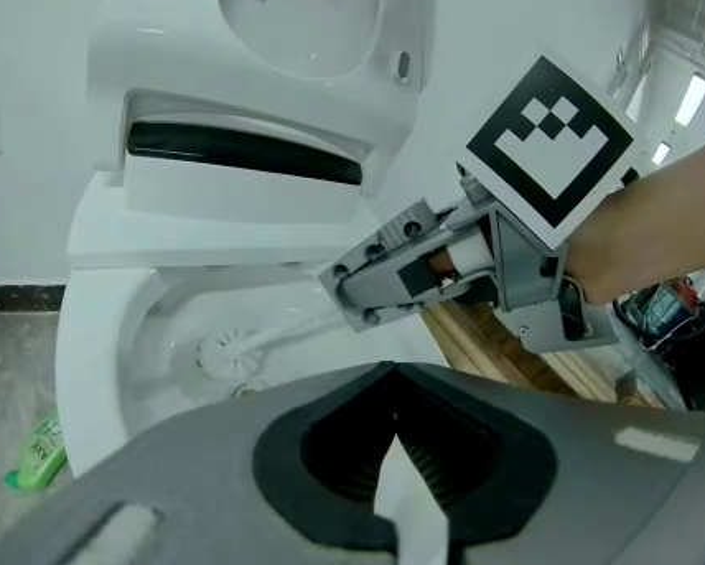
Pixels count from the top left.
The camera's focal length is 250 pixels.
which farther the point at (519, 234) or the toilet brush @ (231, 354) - the toilet brush @ (231, 354)
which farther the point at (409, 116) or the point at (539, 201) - the point at (409, 116)
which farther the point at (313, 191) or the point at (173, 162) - the point at (313, 191)
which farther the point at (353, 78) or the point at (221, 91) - the point at (353, 78)
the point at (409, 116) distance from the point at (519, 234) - 11.9 inches
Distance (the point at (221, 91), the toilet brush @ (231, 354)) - 13.7 inches
